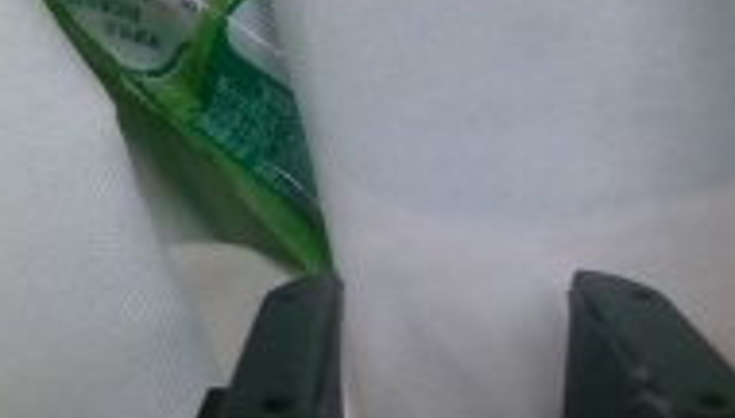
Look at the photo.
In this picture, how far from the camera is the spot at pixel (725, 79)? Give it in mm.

143 millimeters or so.

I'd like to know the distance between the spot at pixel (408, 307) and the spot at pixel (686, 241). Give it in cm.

Roughly 4.6 centimeters.

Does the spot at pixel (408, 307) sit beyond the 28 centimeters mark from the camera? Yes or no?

no

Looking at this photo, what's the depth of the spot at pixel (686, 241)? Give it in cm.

Its depth is about 13.4 centimeters.

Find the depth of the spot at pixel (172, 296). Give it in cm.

11.1 centimeters.

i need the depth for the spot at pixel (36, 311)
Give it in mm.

114 millimeters, roughly.

